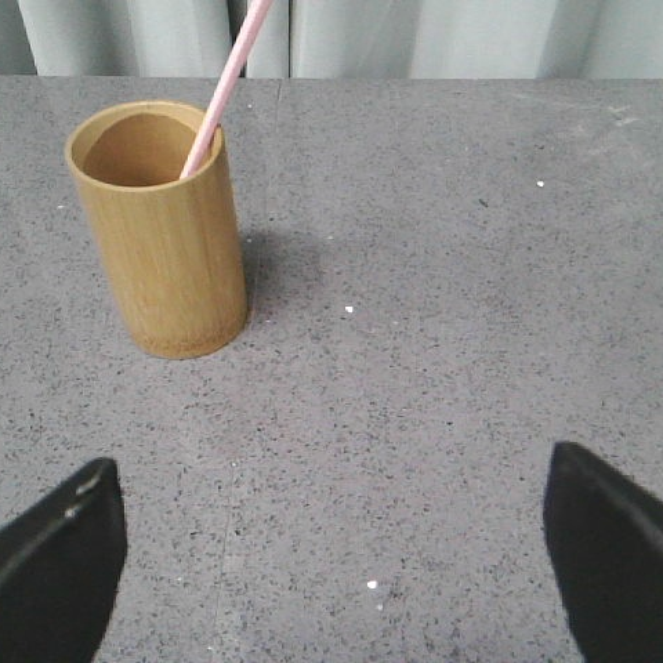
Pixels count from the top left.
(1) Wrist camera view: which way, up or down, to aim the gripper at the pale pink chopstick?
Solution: up
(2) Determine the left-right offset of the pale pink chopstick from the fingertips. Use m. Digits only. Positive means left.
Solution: 0.044
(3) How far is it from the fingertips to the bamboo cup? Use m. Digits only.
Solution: 0.243
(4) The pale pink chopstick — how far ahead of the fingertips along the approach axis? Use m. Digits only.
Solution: 0.251
